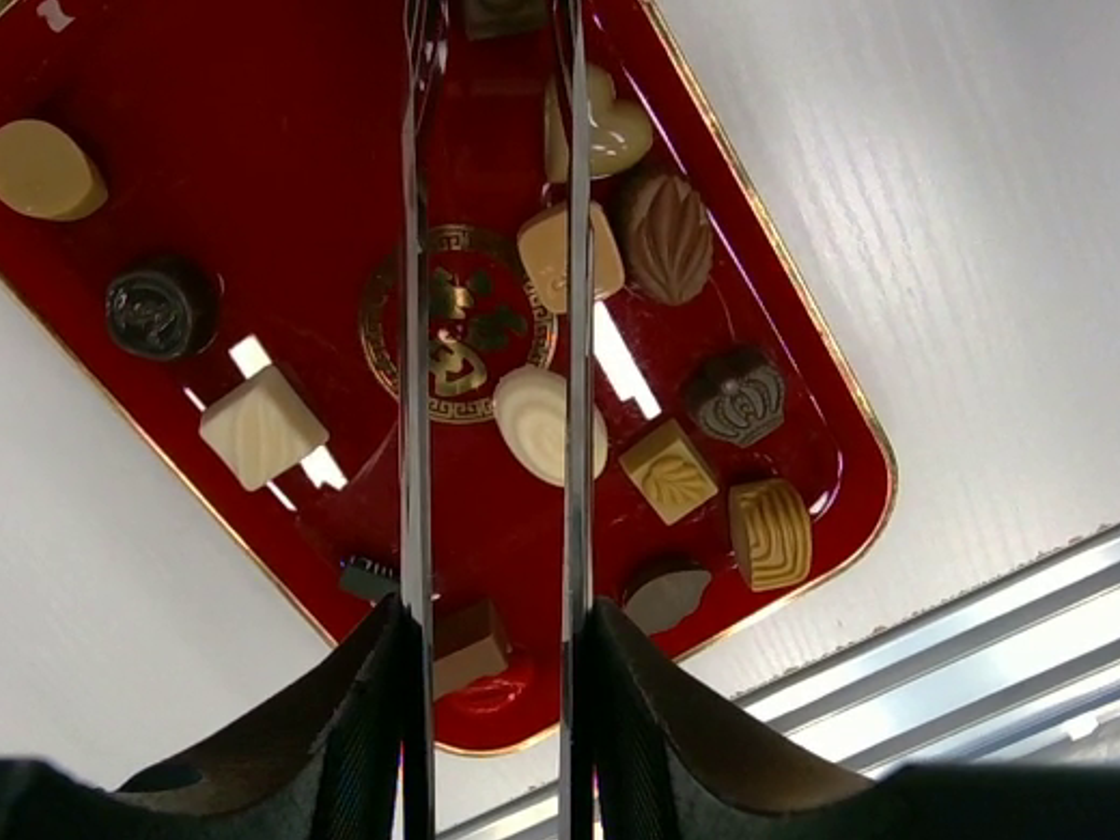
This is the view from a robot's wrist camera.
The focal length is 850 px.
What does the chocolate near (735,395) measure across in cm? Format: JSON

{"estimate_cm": 2.4}

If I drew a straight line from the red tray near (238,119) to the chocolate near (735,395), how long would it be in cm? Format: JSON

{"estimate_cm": 14.7}

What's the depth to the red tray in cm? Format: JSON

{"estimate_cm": 21.2}

